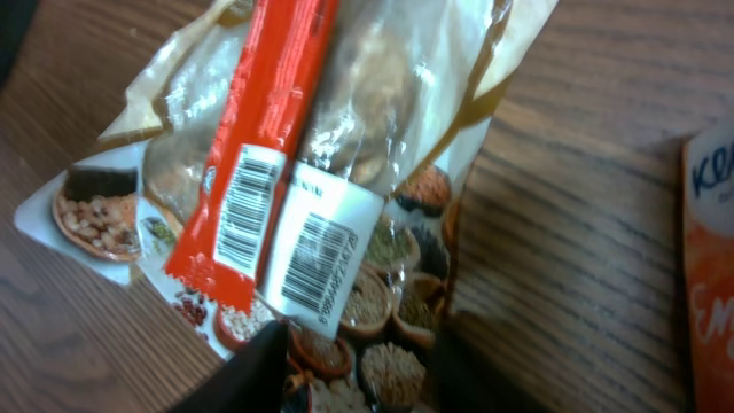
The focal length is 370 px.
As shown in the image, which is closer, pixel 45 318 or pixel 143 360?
pixel 143 360

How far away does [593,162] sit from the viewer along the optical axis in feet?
0.335

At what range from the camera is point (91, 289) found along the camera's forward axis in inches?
6.85

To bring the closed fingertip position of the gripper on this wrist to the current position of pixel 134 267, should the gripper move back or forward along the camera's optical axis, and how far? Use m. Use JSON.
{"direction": "forward", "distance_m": 0.032}

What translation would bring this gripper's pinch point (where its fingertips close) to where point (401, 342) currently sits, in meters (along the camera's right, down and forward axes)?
(0.010, 0.000, 0.000)

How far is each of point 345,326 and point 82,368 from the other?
151 millimetres

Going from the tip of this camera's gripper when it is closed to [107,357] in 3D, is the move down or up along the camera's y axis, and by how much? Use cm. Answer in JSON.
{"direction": "down", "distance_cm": 3.3}

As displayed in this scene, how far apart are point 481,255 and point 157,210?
0.103 metres

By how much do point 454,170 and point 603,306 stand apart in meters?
0.053

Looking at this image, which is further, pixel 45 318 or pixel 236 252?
pixel 45 318

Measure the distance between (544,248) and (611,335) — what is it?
27 mm

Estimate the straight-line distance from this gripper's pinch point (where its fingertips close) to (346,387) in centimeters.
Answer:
1.3

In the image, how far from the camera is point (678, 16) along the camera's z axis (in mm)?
100

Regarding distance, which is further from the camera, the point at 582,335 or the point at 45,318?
the point at 45,318

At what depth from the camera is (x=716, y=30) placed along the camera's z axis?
9.6 centimetres

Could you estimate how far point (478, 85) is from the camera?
0.362 feet

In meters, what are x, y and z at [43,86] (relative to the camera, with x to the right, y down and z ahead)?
(-0.189, -0.070, 0.217)

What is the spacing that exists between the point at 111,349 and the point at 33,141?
13.7 centimetres

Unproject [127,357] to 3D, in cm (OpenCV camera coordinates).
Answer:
(-10.1, 6.5, 15.8)

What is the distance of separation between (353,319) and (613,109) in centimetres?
9.1

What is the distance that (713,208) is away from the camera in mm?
78

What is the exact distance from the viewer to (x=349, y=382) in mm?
96

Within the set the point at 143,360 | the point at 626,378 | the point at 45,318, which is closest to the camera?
the point at 626,378

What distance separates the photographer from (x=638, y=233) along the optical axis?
96mm

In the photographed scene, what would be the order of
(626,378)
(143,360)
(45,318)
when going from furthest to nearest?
(45,318) > (143,360) > (626,378)

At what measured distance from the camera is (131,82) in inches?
7.31

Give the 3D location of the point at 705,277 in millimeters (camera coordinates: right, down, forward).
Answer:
(74, 16, 80)
